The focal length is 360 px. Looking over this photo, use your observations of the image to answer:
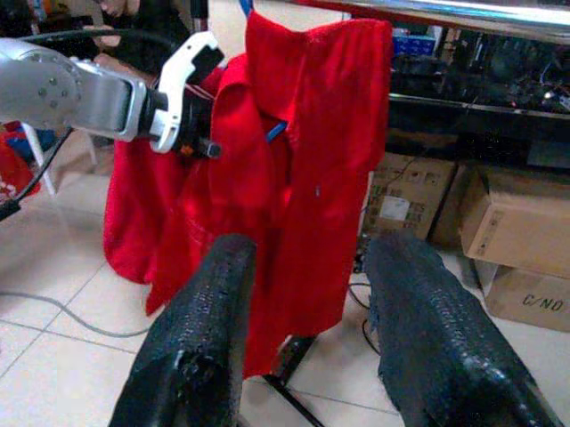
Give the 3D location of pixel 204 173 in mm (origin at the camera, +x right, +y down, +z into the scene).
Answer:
(-82, -37, 363)

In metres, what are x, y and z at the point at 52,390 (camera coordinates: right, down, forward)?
(-0.556, 0.436, 0.856)

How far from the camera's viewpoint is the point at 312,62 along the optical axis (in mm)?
409

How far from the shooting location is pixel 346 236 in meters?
0.57

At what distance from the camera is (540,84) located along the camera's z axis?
2.674 feet

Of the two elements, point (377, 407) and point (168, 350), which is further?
point (377, 407)

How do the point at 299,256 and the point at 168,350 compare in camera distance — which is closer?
the point at 168,350

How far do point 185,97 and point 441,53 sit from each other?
0.97 metres

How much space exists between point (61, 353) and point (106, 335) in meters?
0.11

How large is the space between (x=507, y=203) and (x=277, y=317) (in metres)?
0.68

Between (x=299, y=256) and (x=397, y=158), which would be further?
(x=397, y=158)

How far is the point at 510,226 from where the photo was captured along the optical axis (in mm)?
899

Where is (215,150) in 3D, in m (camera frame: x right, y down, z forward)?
(-0.063, -0.053, 0.328)

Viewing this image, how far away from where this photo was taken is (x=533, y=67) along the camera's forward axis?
2.839 feet

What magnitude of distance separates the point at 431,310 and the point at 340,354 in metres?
0.94

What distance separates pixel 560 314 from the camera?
0.97 meters

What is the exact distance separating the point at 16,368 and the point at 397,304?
114.7 cm

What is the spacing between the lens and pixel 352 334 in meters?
0.98

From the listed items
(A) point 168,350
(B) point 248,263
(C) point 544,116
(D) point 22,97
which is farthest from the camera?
(C) point 544,116

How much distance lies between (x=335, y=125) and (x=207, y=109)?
0.616 ft

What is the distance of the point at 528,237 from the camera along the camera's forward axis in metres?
0.90

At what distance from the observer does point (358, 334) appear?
97.5cm

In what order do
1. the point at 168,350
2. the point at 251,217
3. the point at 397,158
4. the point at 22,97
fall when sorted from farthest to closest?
the point at 397,158, the point at 251,217, the point at 22,97, the point at 168,350
